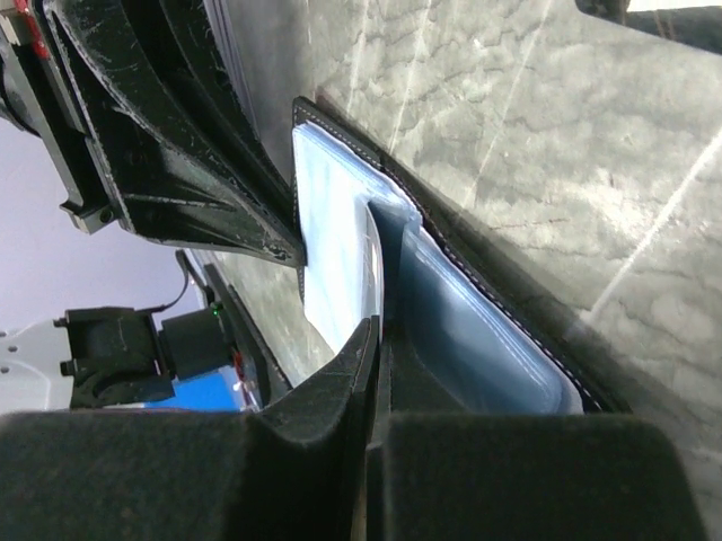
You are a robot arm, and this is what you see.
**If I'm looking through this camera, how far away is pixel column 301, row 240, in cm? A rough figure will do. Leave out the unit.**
21

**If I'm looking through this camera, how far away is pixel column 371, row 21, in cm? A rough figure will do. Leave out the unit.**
14

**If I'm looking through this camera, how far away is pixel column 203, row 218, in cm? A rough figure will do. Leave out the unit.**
23

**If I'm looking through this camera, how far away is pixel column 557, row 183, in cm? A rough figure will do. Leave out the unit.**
9

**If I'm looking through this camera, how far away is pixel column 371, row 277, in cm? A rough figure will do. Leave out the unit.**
15

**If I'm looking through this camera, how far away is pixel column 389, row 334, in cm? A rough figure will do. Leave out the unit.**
13

